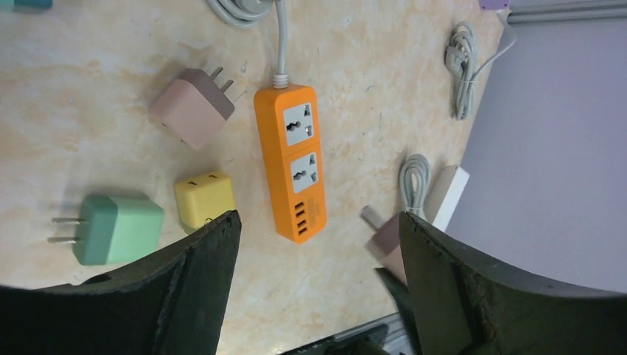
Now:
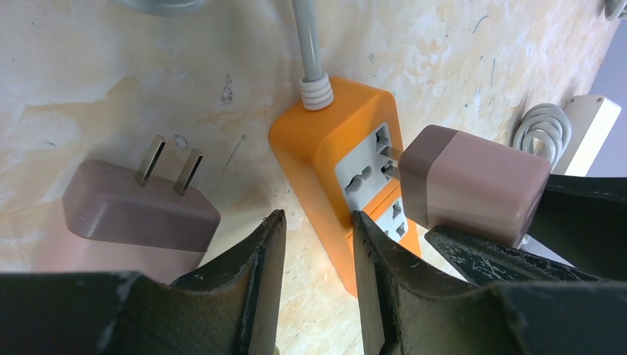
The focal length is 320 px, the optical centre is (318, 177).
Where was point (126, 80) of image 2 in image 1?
[210, 46]
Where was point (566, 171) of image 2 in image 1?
[438, 211]
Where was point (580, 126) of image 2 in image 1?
[446, 183]
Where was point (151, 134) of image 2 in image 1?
[211, 71]
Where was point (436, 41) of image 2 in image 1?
[344, 87]
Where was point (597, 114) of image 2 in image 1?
[455, 175]
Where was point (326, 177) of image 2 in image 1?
[281, 111]
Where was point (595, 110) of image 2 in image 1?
[454, 173]
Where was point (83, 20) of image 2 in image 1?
[205, 21]
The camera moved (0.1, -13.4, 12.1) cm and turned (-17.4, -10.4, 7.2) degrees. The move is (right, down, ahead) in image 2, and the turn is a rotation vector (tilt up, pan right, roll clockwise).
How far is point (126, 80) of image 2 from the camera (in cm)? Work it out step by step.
Same point in image 1: (210, 46)
Lens distortion: small
Without the rotation = (210, 46) rotated by (17.4, 10.4, -7.2) degrees = (234, -62)
Parallax in y = -62 − 80 = -142 px
Pixels from centre = -62 − 177 = -239 px
Depth = (focal length × move down − pixels from centre × move ahead) / parallax = (320 × (-13.4) − (-239) × 12.1) / (-142) = (-4288 − (-2891.9)) / (-142) = -1396.1 / (-142) = 9.8 cm
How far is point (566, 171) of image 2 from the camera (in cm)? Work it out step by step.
Same point in image 1: (438, 211)
Lens distortion: small
Without the rotation = (438, 211) rotated by (17.4, 10.4, -7.2) degrees = (511, 90)
Parallax in y = 90 − 171 = -81 px
Pixels from centre = 90 − 177 = -87 px
Depth = (focal length × move down − pixels from centre × move ahead) / parallax = (320 × (-13.4) − (-87) × 12.1) / (-81) = (-4288 − (-1052.7)) / (-81) = -3235.3 / (-81) = 39.9 cm
